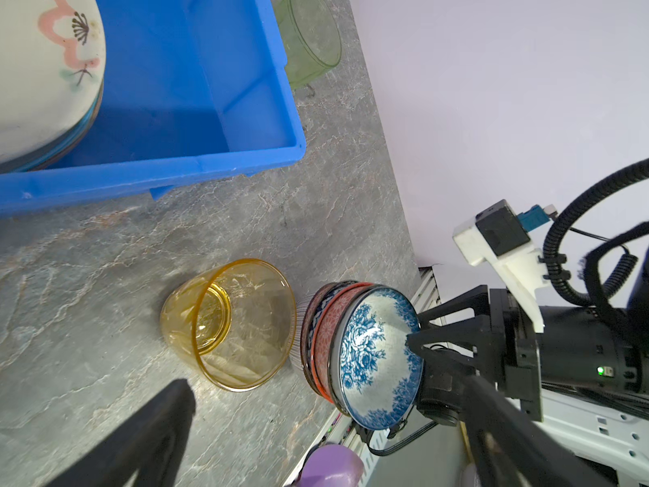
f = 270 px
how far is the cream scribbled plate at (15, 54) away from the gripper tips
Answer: 0.245 meters.
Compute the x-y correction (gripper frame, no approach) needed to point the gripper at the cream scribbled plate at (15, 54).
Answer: Left by 0.179 meters, up by 0.106 meters.
